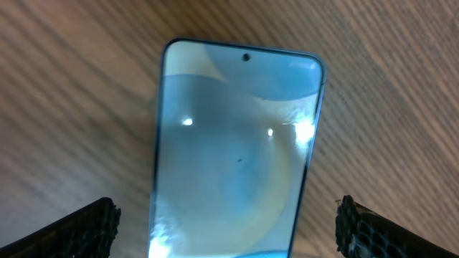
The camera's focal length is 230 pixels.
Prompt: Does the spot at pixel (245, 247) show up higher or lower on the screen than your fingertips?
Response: lower

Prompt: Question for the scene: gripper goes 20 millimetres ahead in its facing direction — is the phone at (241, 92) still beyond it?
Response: yes

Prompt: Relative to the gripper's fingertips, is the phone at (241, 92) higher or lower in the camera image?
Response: higher

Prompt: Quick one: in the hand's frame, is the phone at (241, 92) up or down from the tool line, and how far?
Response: up by 40 millimetres

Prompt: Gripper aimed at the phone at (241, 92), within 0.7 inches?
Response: no

